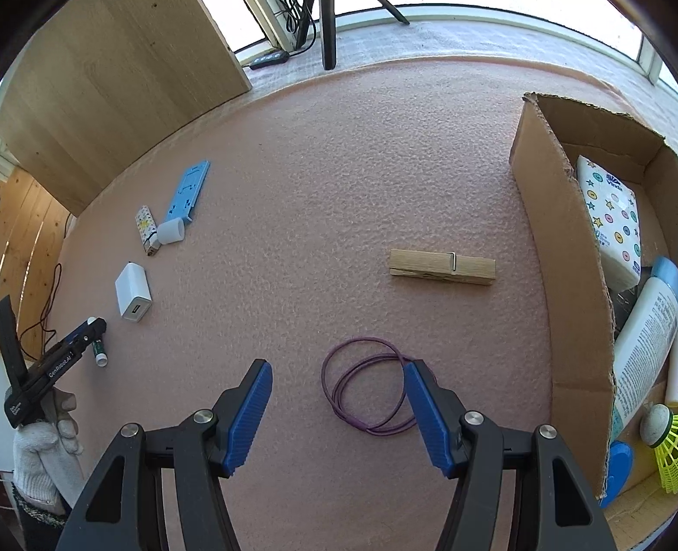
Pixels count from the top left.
(1) Checking: how far is point x=405, y=404 from my camera right now (m)? Digits only.
Solution: 0.128
(2) Point x=425, y=157 to point x=494, y=437, how far (m)? Digits only.
Solution: 0.175
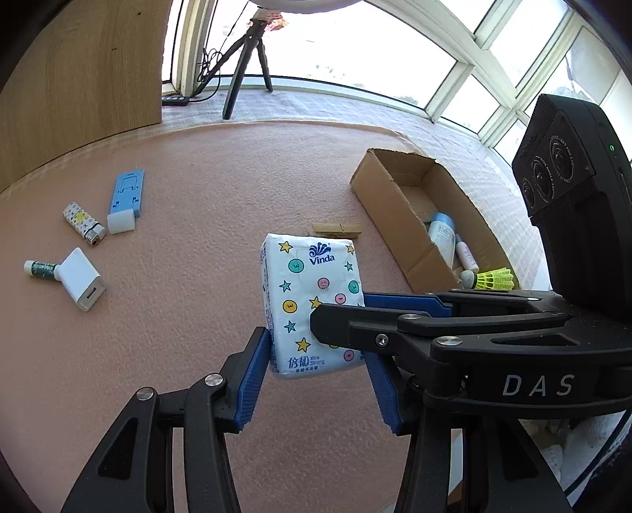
(3) Checking: how far is point x=214, y=218 from my camera right now (m)? Digits only.
Solution: 0.229
(4) Point x=245, y=332 to point x=250, y=130, how far (m)? Digits only.
Solution: 0.309
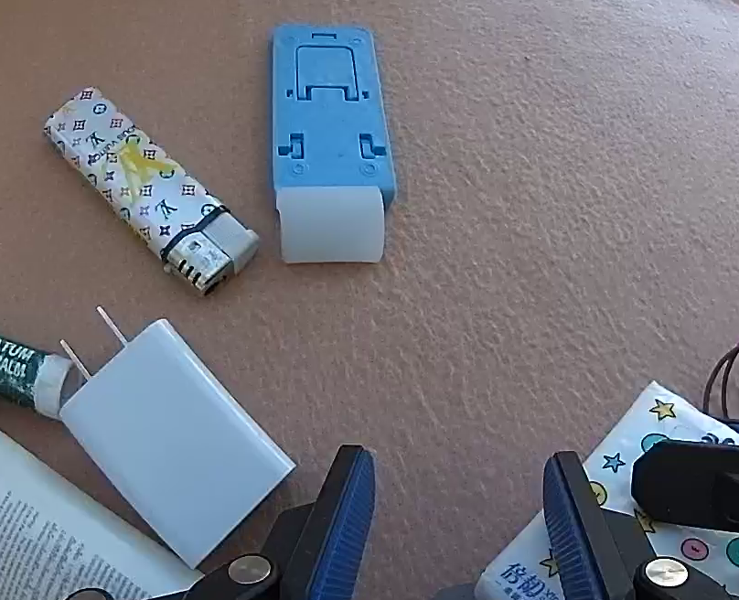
(5) Checking: how far is point x=691, y=461 from my camera right now (m)? Digits only.
Solution: 0.103
(6) Point x=410, y=27 to point x=691, y=461, how far (m)? Digits only.
Solution: 0.183
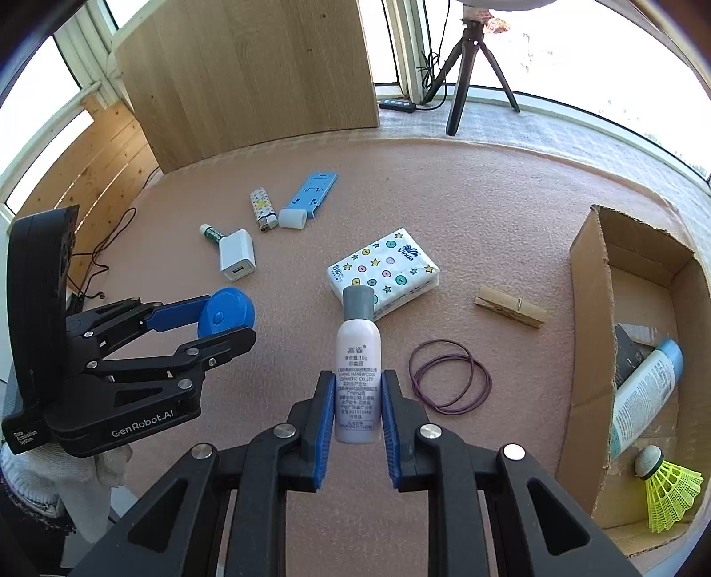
(7) Checking: how far is point x=329, y=354 from my camera right now (m)? Digits only.
Solution: 0.213
(8) Point x=473, y=178 to point x=324, y=455, how far (m)? Digits only.
Solution: 0.309
